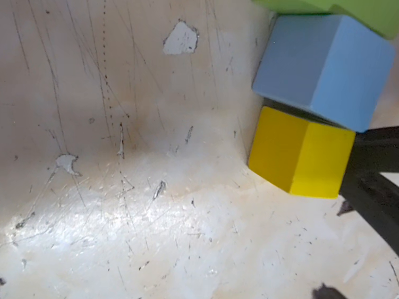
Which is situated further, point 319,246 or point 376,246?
point 376,246

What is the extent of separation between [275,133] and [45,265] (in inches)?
3.67

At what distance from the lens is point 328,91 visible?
0.396ft

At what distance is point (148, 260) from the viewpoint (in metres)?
0.141

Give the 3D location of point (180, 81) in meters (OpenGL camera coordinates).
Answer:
(-0.007, 0.023, -0.124)

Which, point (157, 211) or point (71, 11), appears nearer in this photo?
point (71, 11)

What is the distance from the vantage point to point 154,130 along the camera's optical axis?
125 millimetres

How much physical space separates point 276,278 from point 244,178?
2.22 inches

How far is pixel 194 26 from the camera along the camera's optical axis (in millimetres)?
121

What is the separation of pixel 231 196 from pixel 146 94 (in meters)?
0.057

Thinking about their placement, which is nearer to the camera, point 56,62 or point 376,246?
point 56,62

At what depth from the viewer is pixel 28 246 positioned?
0.373ft

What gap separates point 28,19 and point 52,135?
1.32 inches

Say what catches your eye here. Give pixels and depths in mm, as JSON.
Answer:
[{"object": "small yellow cube", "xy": [302, 157], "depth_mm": 132}]

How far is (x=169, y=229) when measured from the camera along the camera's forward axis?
0.141 m

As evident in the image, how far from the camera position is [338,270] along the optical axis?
0.204m

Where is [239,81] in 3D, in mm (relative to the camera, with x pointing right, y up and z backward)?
(14, 25, -137)

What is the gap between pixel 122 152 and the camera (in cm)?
12.1
